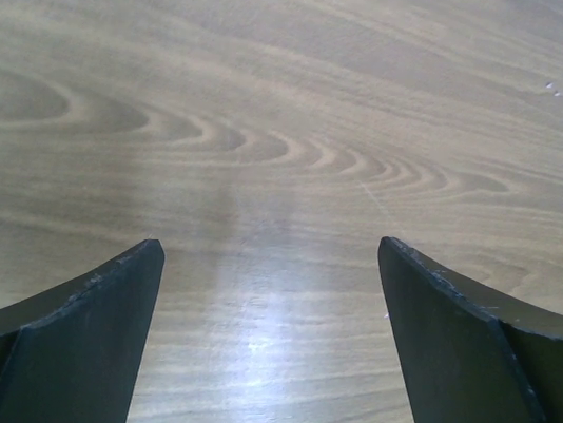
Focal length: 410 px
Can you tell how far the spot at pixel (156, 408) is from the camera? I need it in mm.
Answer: 197 mm
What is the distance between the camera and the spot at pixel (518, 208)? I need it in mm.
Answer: 303 mm
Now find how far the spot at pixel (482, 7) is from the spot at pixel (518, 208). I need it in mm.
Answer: 151 mm
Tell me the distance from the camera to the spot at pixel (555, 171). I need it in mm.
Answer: 322 mm
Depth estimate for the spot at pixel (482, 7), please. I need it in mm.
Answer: 300 mm
